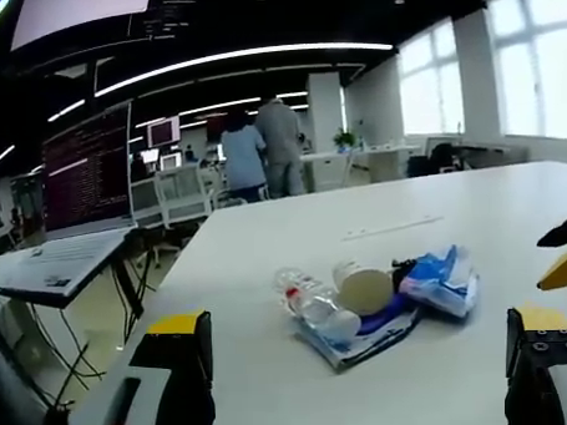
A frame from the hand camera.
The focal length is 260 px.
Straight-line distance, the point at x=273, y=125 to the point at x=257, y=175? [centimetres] 55.0
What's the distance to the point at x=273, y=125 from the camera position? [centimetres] 270.9
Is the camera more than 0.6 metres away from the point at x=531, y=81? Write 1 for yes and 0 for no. 1
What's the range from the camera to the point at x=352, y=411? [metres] 0.201
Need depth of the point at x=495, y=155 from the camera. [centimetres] 200.4
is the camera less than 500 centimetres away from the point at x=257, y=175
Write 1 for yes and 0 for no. 1
